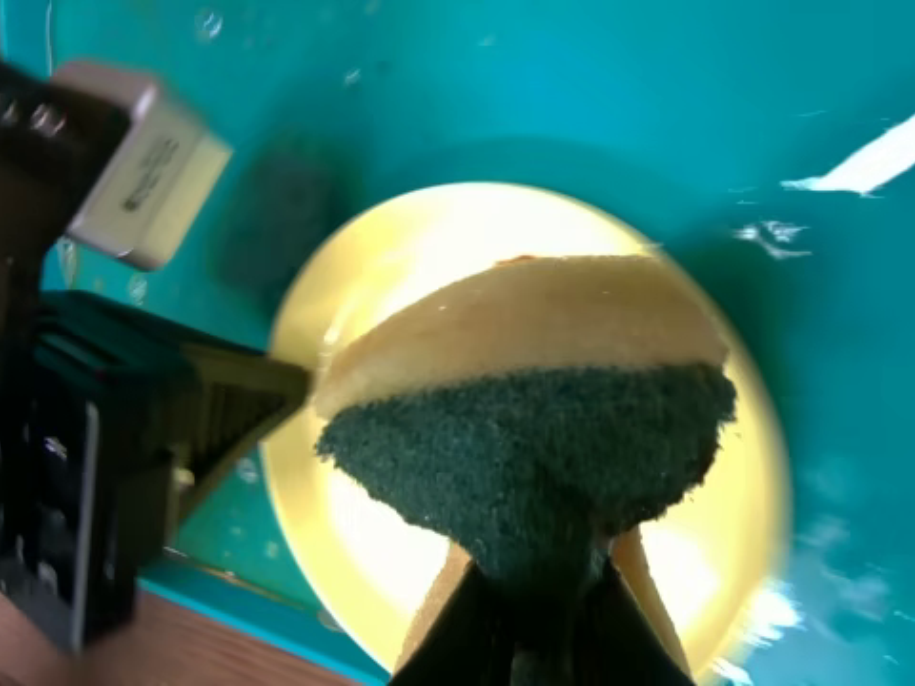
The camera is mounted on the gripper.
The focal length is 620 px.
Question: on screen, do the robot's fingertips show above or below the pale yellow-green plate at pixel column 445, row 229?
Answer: below

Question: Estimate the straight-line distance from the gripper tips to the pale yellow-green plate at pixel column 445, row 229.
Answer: 0.136 meters

